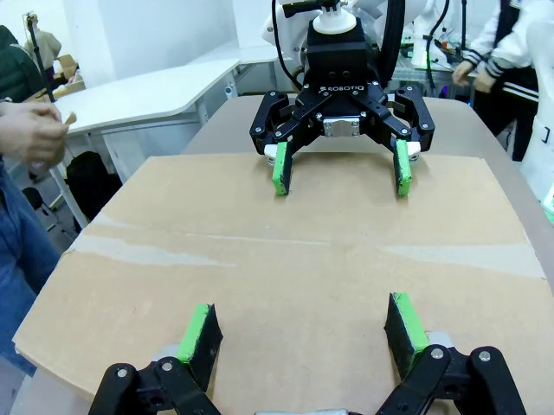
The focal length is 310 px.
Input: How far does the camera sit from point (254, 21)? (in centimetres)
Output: roughly 162.5 cm
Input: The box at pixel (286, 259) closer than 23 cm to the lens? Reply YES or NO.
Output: YES
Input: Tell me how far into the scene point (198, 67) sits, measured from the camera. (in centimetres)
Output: roughly 110.8 cm
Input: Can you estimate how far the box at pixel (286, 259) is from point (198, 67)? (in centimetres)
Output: roughly 117.4 cm
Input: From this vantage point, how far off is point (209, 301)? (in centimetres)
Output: roughly 16.3 cm
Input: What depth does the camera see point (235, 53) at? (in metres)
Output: roughly 1.715 m
